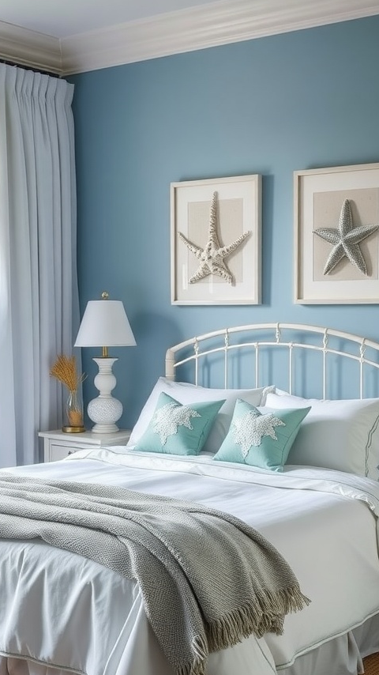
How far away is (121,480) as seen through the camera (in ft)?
12.2

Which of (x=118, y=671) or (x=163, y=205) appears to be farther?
(x=163, y=205)

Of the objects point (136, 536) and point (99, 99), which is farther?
point (99, 99)

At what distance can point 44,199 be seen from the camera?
5201mm

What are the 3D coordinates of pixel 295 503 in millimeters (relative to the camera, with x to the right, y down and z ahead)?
(381, 596, 3285)

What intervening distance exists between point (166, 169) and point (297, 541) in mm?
2651

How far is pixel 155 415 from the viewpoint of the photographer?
4.30 m

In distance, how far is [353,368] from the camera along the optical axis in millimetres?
4372

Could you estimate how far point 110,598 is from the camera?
2665 mm

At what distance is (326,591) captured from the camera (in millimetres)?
3069

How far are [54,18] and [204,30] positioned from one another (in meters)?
0.81

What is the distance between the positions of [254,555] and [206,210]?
2.45m

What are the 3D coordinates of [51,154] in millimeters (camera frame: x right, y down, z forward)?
(-790, -1048, 5254)

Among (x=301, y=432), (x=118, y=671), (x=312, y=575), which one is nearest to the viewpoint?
(x=118, y=671)

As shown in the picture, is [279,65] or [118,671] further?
[279,65]

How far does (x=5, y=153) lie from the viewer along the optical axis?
4946 millimetres

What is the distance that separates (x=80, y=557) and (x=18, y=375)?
2401mm

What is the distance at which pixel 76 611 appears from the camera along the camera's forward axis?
2.73 metres

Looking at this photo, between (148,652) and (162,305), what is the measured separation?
9.12 feet

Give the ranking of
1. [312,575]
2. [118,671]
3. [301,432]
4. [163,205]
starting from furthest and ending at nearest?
[163,205] > [301,432] > [312,575] > [118,671]

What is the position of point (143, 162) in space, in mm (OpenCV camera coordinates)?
(-261, -986, 5174)

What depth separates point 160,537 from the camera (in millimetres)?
2725

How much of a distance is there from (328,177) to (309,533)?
6.48 ft
